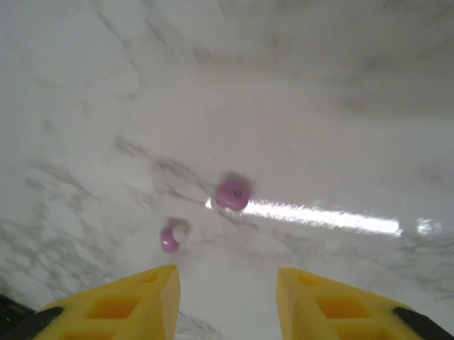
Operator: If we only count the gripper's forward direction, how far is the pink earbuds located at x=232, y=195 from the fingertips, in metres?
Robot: 0.080 metres
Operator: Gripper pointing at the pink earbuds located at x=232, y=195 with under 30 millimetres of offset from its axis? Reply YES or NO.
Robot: YES
